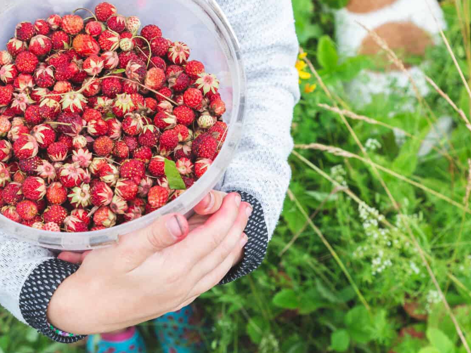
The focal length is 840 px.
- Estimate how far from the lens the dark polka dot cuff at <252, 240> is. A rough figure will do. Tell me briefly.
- Close to 510 mm.
